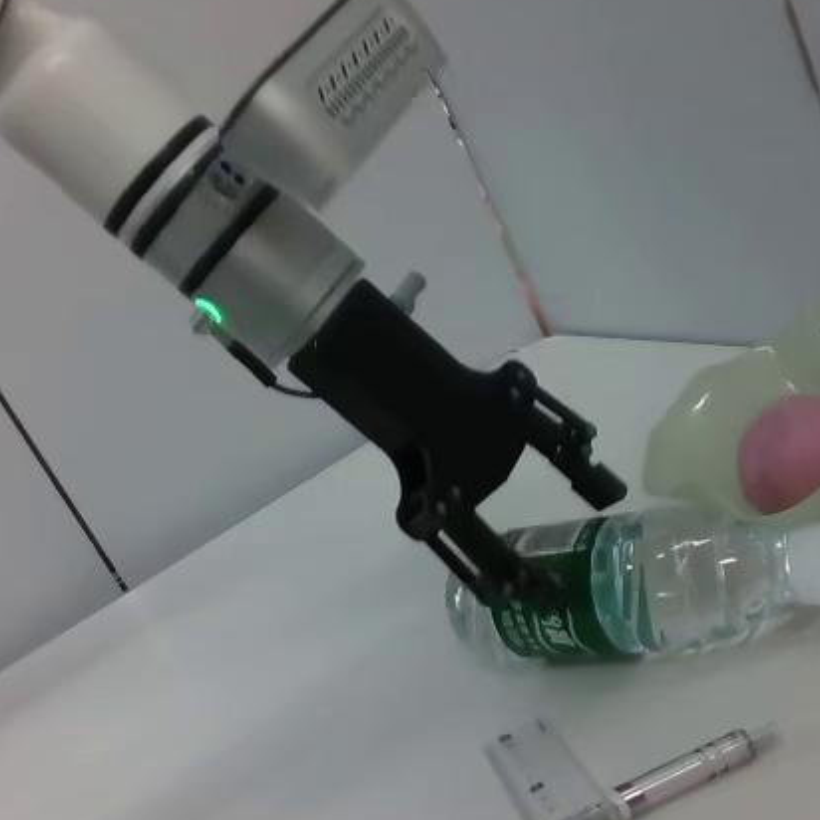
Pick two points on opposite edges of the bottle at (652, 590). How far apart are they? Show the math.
Actual size ~ 6.0 cm
Endpoints: (648, 513), (656, 656)
Size in the image = sqrt((656 - 648)**2 + (656 - 513)**2) = 143 px
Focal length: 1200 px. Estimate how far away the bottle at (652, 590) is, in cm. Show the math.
Depth = focal length * actual size / size in the image = 1200 * 6.0 / 143 = 50.3 cm
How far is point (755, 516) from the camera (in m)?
0.50
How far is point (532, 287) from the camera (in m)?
1.01
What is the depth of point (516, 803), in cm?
47.0
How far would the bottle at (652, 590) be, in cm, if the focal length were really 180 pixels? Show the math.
Depth = focal length * actual size / size in the image = 180 * 6.0 / 143 = 7.6 cm
